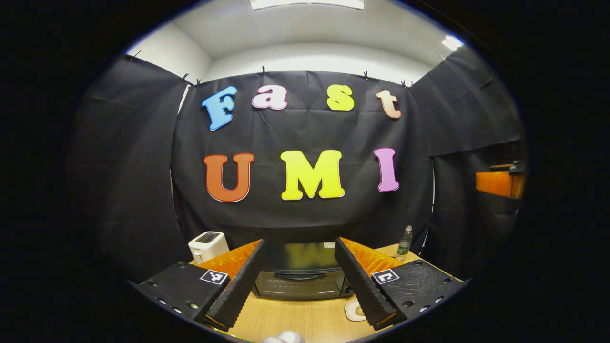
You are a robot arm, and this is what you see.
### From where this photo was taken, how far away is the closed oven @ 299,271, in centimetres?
About 32.7 centimetres from the camera.

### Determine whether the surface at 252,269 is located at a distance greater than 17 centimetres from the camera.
Nope

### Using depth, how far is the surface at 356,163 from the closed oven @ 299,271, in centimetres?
66.1 centimetres

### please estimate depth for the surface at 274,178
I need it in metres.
0.754 metres, roughly.

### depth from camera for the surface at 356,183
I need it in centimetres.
The surface at 356,183 sits about 77.1 centimetres away.

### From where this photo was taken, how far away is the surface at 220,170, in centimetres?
Close to 73.4 centimetres.

